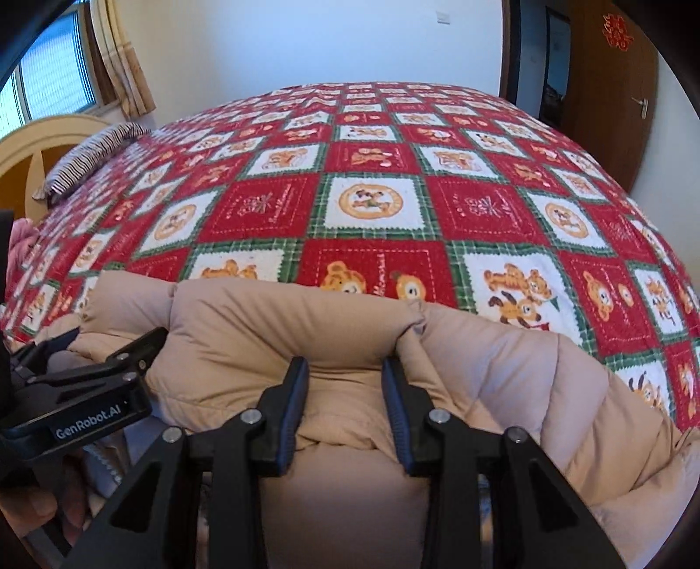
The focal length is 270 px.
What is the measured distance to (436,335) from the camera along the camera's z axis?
0.110 m

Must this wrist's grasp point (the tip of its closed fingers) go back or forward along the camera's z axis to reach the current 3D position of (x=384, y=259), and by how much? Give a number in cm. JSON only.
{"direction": "forward", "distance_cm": 3.8}

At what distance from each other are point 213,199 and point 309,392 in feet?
0.730

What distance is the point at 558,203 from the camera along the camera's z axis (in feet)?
0.651

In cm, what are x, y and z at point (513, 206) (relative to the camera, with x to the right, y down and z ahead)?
(15.4, -8.3, 19.5)

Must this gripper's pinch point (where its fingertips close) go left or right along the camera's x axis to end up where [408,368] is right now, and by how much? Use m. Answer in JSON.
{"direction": "right", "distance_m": 0.026}

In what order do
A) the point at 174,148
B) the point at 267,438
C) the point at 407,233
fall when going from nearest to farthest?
1. the point at 267,438
2. the point at 407,233
3. the point at 174,148

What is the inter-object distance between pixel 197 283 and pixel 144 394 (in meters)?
0.065

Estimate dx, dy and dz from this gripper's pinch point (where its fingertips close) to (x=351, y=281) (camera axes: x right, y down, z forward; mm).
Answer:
(5, -47, 30)

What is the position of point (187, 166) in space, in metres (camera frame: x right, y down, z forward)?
(-0.249, -0.213, 0.343)

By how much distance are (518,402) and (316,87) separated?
1.036 m

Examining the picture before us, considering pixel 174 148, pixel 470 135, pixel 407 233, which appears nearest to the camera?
pixel 407 233

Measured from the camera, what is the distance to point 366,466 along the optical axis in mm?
77

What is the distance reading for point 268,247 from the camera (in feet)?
0.598

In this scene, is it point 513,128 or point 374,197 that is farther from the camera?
point 513,128

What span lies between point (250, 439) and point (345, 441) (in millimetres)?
35

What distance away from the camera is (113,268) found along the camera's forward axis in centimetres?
20.5

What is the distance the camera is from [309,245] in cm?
18.0

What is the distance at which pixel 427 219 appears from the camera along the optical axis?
189 mm

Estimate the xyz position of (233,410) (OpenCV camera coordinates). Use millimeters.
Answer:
(-44, 45, 96)

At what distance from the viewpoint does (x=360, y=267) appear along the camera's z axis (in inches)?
6.50

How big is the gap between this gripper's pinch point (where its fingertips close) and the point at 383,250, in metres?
0.085

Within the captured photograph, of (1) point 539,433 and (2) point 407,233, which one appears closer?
(1) point 539,433

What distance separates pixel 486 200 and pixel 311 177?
0.164m

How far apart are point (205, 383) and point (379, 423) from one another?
7.3cm

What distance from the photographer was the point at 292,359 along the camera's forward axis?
0.113m
